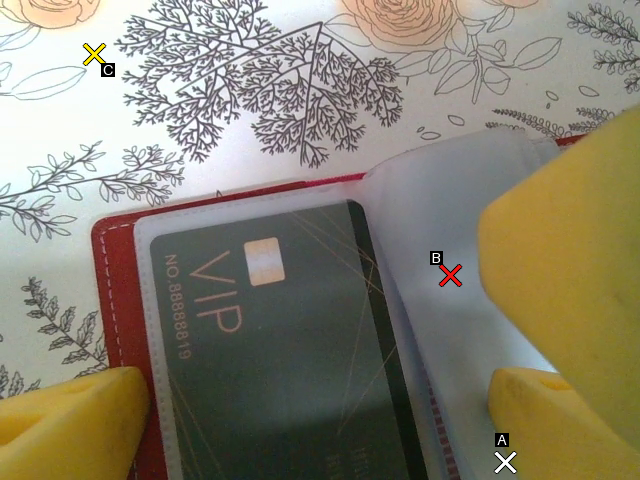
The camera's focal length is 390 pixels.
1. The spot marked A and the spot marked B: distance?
Approx. 45 millimetres
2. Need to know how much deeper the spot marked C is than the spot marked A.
Approx. 23 millimetres
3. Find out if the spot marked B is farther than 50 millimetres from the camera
Yes
